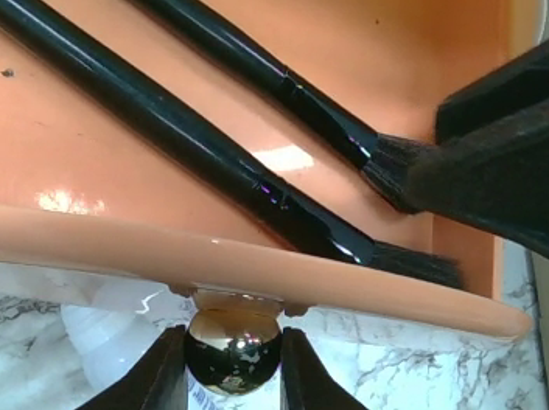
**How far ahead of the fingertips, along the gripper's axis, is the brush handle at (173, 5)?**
79 mm

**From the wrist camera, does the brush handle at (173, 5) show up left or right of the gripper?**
Left

